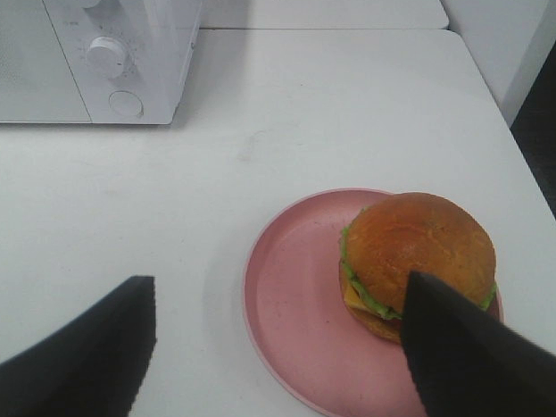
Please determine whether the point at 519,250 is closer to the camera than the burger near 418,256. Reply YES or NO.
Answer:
NO
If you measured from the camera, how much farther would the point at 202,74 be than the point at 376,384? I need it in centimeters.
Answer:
about 26.6 cm
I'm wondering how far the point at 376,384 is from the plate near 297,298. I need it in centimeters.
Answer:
about 8.9 cm
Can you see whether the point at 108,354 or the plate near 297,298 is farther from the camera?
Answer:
the plate near 297,298
